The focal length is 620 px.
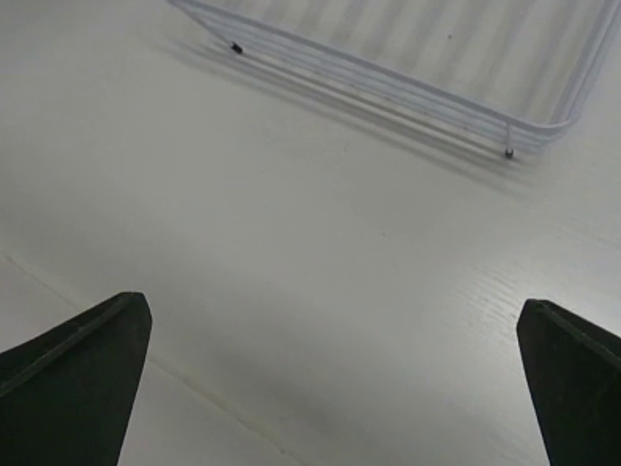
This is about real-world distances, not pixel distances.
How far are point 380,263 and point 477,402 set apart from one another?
0.115 meters

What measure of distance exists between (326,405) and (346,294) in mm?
78

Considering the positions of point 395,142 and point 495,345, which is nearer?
point 495,345

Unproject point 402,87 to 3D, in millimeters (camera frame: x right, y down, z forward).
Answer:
(69, -109, 463)

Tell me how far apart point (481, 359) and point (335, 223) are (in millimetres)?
140

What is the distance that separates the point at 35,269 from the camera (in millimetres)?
514

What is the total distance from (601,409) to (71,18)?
0.573 metres

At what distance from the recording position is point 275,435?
1.437 ft

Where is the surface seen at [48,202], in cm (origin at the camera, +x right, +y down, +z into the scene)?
(-21.7, -2.5, 52.4)

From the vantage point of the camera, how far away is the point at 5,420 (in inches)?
3.47

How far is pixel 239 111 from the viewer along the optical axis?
498 millimetres

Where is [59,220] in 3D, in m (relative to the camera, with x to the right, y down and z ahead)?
(-0.206, -0.011, 0.518)

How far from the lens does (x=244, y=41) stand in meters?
0.507

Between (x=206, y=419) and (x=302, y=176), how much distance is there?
190 millimetres

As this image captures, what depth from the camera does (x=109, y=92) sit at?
533 mm

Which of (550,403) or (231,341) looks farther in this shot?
(231,341)

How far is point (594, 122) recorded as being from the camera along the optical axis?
1.395 ft

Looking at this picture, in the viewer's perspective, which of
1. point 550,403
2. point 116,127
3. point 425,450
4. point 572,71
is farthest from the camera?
point 116,127

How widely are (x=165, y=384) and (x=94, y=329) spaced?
0.359m

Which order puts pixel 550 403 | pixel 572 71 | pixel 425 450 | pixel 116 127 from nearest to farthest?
1. pixel 550 403
2. pixel 425 450
3. pixel 572 71
4. pixel 116 127

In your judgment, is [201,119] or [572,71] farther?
[201,119]

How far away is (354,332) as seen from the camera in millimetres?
438

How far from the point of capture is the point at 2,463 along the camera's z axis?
88 millimetres
